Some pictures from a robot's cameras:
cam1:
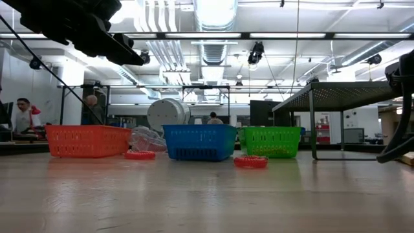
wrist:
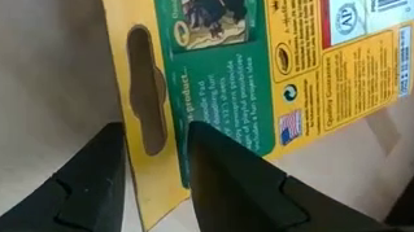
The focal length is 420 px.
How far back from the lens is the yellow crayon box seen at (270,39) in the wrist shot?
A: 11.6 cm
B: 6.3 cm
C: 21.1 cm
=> A
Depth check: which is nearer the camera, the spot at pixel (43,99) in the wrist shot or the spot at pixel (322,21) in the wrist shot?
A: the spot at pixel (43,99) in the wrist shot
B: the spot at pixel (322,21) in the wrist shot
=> A
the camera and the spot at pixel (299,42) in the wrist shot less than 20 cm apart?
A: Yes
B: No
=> A
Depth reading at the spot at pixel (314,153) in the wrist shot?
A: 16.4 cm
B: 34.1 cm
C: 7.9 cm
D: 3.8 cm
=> A
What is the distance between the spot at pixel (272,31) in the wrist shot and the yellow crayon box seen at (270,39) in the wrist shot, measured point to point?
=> 0.2 cm
